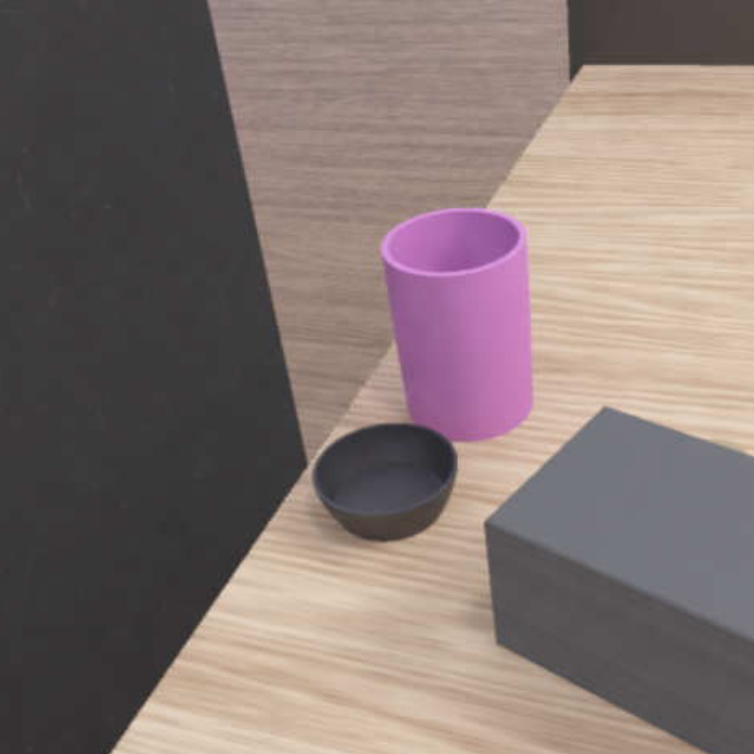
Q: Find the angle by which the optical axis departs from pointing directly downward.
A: 57°.
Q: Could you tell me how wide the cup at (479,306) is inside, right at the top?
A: 5.4 centimetres.
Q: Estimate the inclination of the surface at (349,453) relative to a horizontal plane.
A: 72°.
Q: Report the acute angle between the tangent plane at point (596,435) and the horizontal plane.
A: 0°.
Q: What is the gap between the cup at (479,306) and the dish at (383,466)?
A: 1.6 centimetres.
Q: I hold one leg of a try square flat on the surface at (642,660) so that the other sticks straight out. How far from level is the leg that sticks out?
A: 0°.
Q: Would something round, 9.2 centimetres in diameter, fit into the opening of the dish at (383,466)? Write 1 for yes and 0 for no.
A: 0
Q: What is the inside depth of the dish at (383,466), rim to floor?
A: 1.6 centimetres.
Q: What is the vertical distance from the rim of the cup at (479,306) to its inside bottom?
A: 7.5 centimetres.
